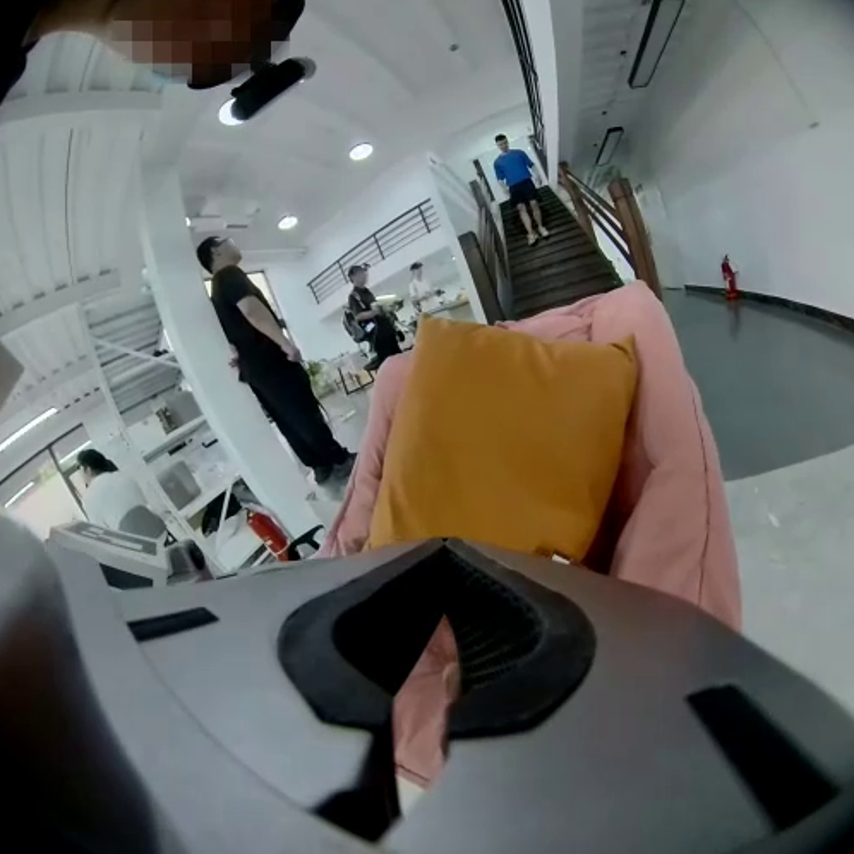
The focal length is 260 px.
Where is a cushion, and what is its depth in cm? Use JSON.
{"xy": [508, 426], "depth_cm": 34.5}
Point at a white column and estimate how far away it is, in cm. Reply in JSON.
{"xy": [239, 422], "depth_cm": 117.5}
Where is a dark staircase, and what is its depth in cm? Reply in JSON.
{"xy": [563, 270], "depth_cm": 273.9}
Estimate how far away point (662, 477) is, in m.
0.263
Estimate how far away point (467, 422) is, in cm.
36.2
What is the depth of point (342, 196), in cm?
539.8
